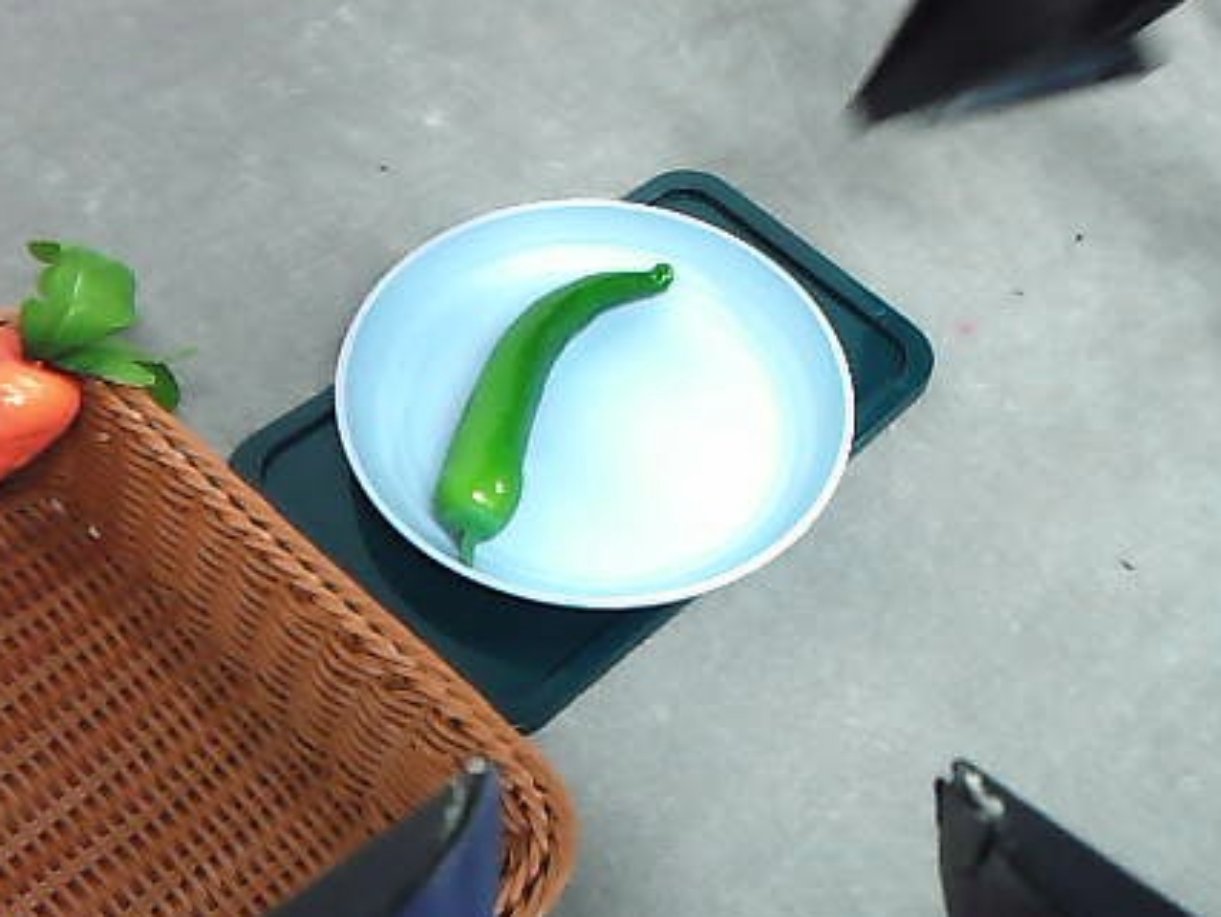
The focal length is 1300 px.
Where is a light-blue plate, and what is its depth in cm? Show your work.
Location: (692, 431)
Edges: (336, 404), (852, 404)
Apparent size = 852 - 336 = 516 px
Physical size ~ 20.0 cm
Distance = focal length * physical size / apparent size = 1300 * 20.0 / 516 = 50.4 cm
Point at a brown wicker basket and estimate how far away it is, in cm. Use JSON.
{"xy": [170, 714], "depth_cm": 43.1}
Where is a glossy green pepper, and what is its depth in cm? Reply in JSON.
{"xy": [482, 471], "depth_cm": 47.3}
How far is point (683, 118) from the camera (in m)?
0.639
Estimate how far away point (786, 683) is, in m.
0.479
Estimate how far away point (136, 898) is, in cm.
39.8
